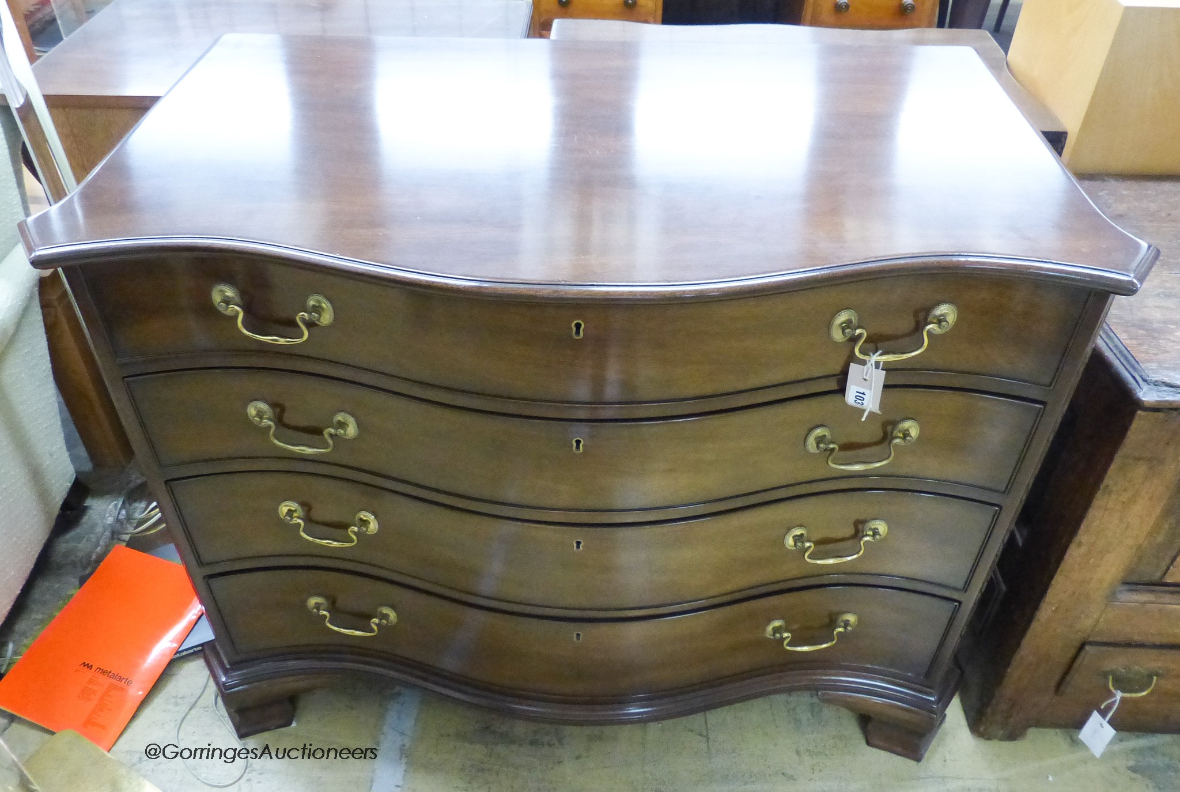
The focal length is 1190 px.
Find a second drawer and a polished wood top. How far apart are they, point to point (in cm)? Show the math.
Second drawer: pixel (581, 448), depth ≈ 120.1 cm
Polished wood top: pixel (594, 168), depth ≈ 121.4 cm
Offset across the image ≈ 28.5 cm
Depth offset = 121.4 - 120.1 = 1.3 cm
Distance = √(offset across the image² + depth offset²) = √(28.5² + 1.3²) = 28.5 cm
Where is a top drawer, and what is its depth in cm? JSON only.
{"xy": [603, 328], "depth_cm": 110.9}
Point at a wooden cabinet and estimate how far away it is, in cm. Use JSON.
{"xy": [585, 364], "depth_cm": 113.5}
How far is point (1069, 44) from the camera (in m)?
1.551
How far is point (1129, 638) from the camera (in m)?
1.461
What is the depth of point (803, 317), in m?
1.125
